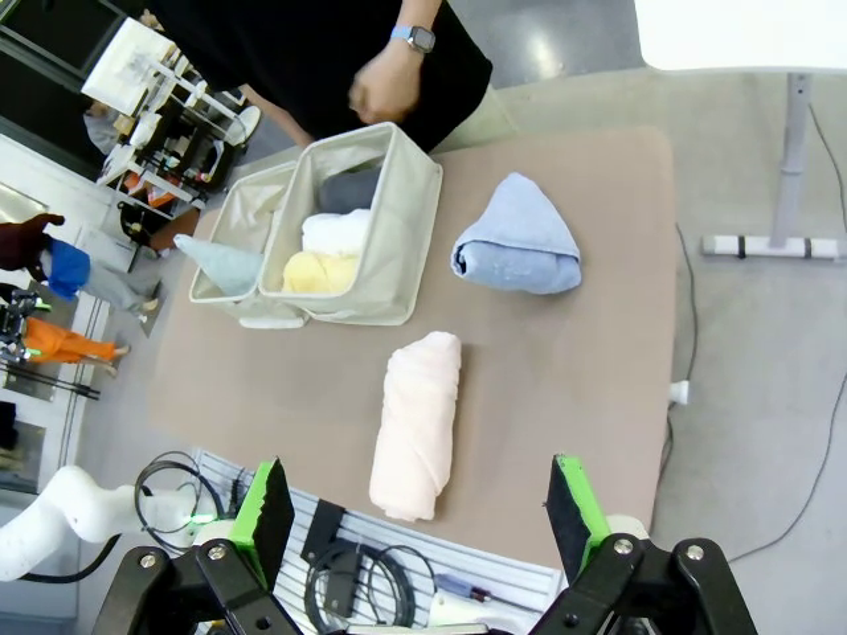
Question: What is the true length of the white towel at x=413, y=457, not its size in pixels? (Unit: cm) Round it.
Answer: 23 centimeters

